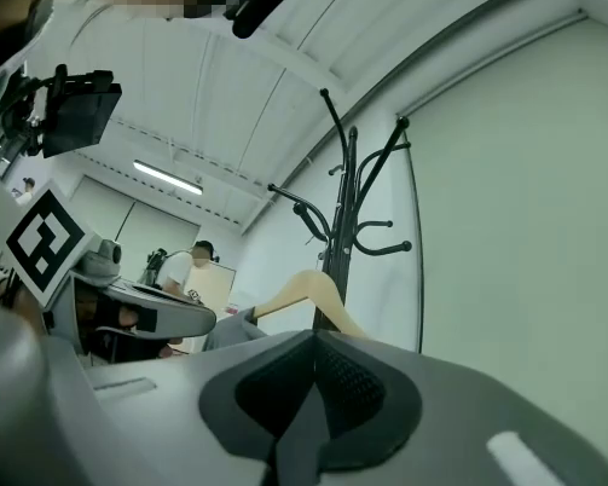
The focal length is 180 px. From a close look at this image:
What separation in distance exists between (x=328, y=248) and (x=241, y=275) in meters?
3.539

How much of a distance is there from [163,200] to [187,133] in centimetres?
266.8

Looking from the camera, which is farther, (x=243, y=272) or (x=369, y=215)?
(x=243, y=272)

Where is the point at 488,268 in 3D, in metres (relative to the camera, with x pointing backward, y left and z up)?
(-0.433, -0.615, -0.091)

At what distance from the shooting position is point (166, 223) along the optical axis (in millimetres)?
3981

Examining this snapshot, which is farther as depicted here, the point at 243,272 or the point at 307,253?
the point at 243,272

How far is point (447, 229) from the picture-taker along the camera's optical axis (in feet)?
2.006

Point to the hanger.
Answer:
(302,293)

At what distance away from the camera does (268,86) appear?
1.423 meters

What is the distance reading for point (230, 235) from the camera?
4.622m

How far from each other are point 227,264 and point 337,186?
3773mm

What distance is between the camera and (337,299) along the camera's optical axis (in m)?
0.262

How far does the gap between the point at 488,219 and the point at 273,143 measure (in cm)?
225.0

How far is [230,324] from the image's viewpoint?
324 millimetres

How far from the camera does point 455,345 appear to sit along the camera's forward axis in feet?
1.472

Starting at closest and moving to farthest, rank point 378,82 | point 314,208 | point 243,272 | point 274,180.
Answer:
1. point 314,208
2. point 378,82
3. point 274,180
4. point 243,272

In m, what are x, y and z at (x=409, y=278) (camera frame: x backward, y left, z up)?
(-0.644, -0.413, -0.143)

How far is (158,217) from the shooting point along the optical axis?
3.920 meters
